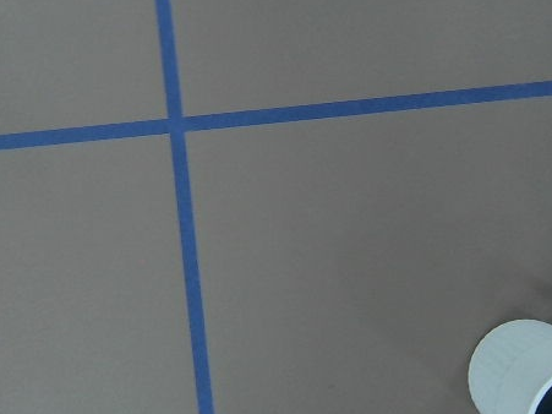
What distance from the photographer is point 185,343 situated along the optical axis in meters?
0.379

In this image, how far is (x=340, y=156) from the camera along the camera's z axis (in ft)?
1.231

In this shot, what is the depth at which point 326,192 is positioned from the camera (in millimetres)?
376

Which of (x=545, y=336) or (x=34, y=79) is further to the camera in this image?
(x=34, y=79)

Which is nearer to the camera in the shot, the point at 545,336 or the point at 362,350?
the point at 545,336

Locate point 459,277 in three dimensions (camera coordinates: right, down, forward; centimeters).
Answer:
(12.1, 4.7, 37.6)

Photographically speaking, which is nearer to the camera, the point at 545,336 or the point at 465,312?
the point at 545,336

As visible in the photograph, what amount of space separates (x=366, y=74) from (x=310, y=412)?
0.741 ft

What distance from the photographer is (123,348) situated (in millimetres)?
380

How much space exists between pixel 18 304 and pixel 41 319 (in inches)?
0.68

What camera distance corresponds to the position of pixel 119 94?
37.6 cm

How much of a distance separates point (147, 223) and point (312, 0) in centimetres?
18.4

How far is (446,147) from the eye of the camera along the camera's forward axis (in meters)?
0.374

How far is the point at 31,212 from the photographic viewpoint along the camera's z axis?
14.90 inches

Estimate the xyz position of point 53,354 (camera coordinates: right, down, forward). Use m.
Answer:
(-0.146, 0.096, 0.380)

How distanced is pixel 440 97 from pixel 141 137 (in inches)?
7.85

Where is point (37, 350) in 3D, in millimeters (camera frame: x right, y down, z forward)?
(-156, 94, 381)

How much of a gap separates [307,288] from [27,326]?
0.185 meters

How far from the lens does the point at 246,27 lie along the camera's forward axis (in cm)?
37.4

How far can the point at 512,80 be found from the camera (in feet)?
1.223

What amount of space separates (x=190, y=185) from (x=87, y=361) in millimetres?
134
